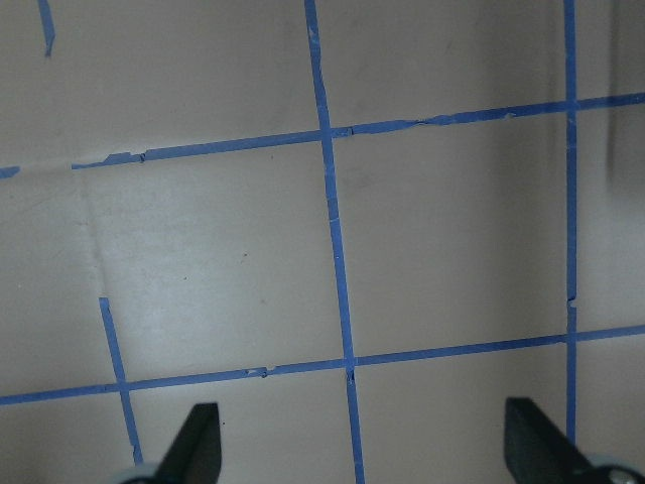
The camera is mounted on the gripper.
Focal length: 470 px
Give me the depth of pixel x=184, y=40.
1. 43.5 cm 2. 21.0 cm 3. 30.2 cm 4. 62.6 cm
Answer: 1. 43.5 cm
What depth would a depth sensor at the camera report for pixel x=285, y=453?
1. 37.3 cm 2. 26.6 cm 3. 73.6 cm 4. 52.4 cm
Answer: 4. 52.4 cm
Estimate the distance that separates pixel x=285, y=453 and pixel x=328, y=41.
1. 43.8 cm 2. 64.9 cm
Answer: 1. 43.8 cm
